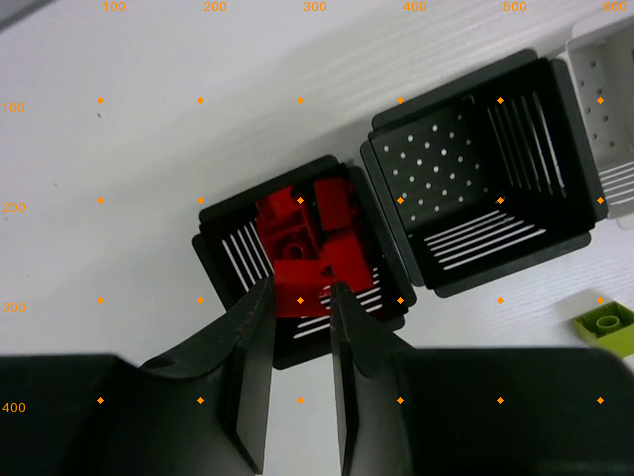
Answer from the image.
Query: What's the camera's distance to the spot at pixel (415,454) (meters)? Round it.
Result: 0.03
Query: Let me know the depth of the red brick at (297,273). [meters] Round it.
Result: 0.15
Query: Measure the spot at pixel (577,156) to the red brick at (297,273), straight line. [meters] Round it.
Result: 0.12
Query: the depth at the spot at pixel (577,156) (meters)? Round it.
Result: 0.16
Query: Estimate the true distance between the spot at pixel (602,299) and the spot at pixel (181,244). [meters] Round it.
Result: 0.31
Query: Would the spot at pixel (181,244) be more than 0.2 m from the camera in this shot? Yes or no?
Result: Yes
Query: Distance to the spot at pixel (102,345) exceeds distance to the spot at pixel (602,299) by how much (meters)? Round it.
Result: 0.05
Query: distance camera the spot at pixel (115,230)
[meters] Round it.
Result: 0.30
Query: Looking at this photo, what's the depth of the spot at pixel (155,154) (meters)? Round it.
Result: 0.28
